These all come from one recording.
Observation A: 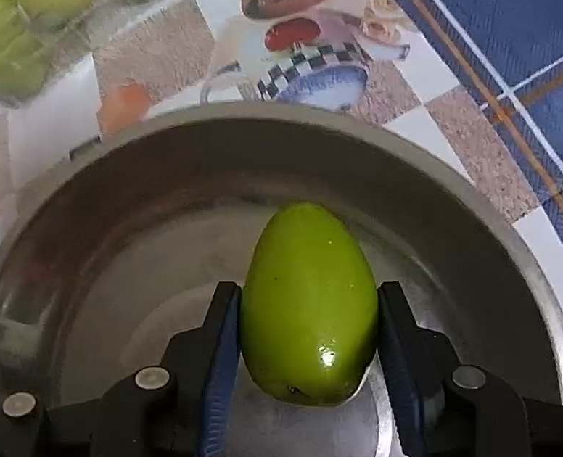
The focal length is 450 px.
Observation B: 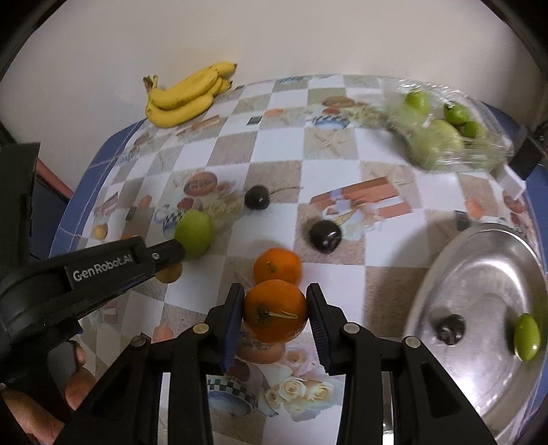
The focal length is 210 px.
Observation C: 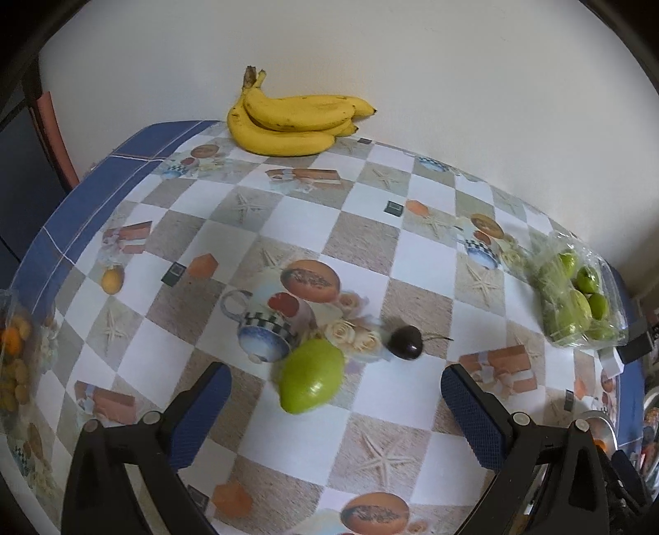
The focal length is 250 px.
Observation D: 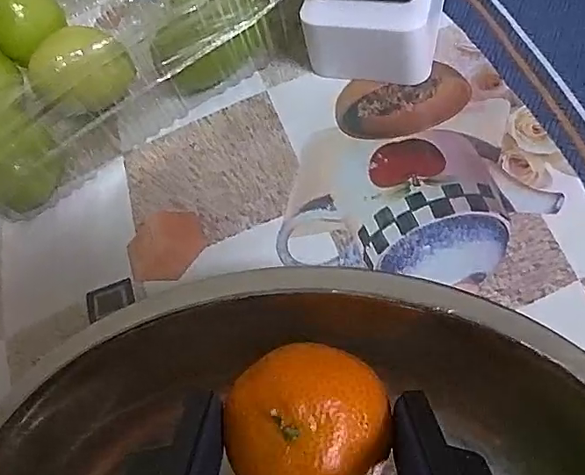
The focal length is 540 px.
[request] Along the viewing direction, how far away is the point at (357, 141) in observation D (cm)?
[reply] 19.3 cm
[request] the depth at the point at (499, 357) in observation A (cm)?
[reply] 13.6 cm
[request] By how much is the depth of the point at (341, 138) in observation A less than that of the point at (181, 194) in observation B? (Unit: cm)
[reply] 11.6 cm
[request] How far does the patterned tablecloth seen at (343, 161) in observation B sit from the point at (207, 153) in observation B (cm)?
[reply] 19.0 cm
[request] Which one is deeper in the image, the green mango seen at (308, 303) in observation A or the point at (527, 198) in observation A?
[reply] the point at (527, 198) in observation A
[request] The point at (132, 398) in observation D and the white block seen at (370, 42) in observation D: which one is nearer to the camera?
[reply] the point at (132, 398) in observation D
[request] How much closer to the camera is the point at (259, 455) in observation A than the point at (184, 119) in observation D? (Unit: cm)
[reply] 6.2 cm
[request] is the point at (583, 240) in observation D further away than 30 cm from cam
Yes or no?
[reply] no
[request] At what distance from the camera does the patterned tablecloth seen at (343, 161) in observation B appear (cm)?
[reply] 22.6 cm
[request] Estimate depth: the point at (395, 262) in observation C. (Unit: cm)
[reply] 23.6 cm
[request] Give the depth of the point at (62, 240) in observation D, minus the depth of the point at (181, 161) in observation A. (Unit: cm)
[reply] 3.6 cm
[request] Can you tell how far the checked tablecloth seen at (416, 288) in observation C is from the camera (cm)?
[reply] 22.4 cm
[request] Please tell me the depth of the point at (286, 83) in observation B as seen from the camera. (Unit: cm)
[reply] 34.4 cm
